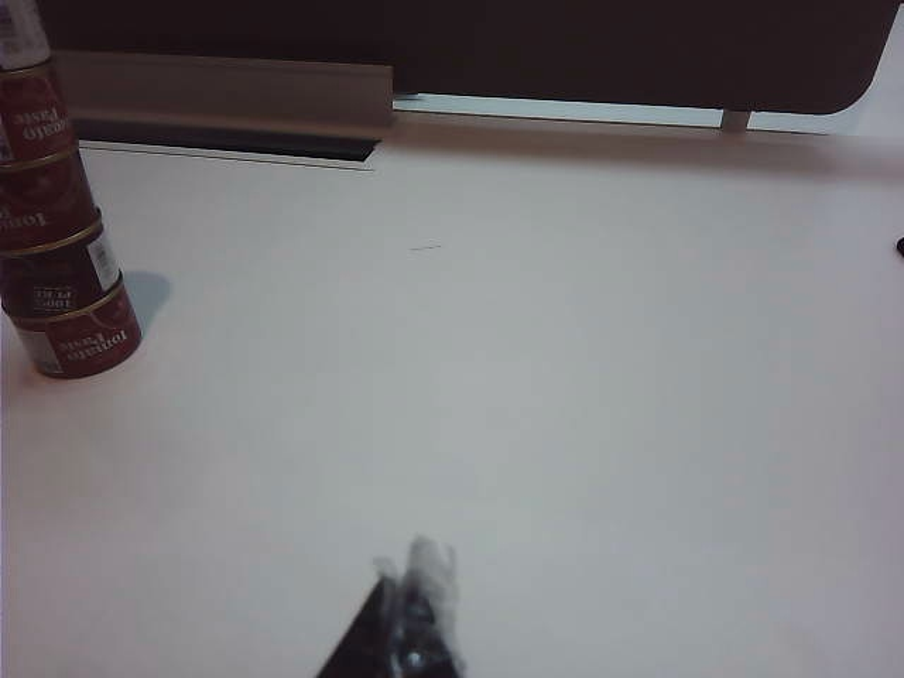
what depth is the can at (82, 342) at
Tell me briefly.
Depth: 12.3 inches.
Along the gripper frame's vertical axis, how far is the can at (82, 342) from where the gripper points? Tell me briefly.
Shift 3.3 inches down.
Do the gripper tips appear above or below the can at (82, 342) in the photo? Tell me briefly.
In the photo, the gripper tips are below the can at (82, 342).
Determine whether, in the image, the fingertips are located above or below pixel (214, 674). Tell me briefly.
In the image, the fingertips are above pixel (214, 674).
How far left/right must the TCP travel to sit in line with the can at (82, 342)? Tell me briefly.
I'd say 7.0 inches left.
